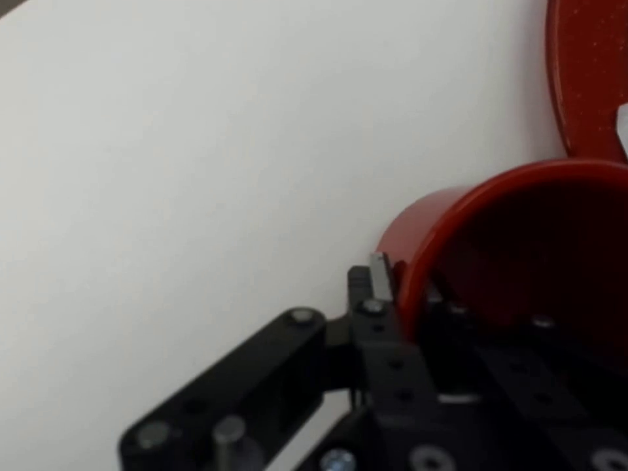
quick q: point <393, 126> farther from cam than point <218, 371>?
Options: Yes | No
Yes
Measure how far point <209, 30> and point <393, 126> are from each other.
Options: 0.095 m | 0.044 m
0.095 m
Which object lies further away from the lens, point <21, 142> or point <347, 436>?
Options: point <347, 436> | point <21, 142>
point <21, 142>
Can you tell how far point <215, 448> is from the camera?
Options: 0.014 m | 0.026 m | 0.048 m | 0.087 m
0.087 m
How far away from the viewer does point <209, 30> sit?
Options: 0.347 m | 0.219 m
0.219 m
How much distance lies between point <347, 436> and point <239, 273>, point to point?
Options: 0.054 m | 0.141 m | 0.087 m
0.141 m
Could you work out the distance between point <218, 371> and point <215, 448>?
Options: 0.051 m | 0.018 m | 0.030 m
0.018 m
